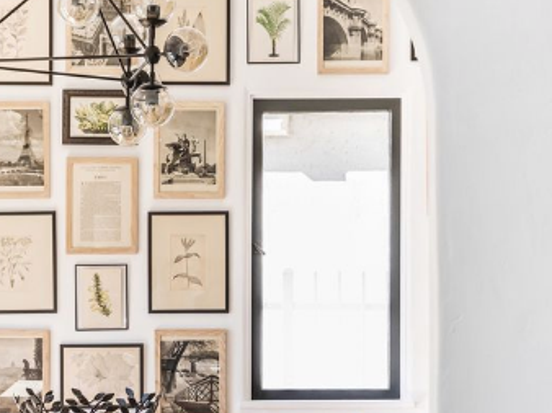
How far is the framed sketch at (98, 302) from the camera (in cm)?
528.9
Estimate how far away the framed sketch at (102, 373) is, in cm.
529.3
